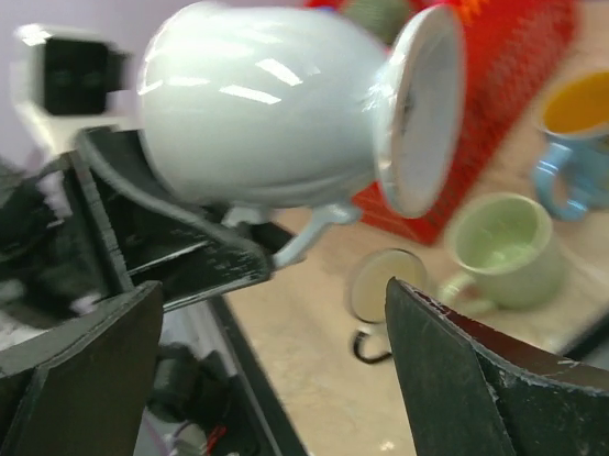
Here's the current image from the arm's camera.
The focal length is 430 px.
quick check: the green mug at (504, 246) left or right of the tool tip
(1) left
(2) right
(2) right
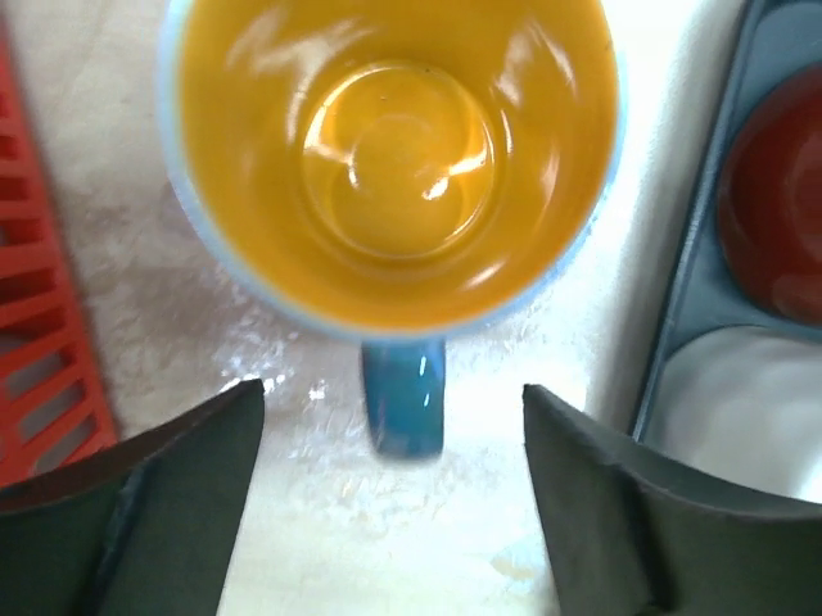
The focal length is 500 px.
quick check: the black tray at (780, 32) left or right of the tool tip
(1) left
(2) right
(2) right
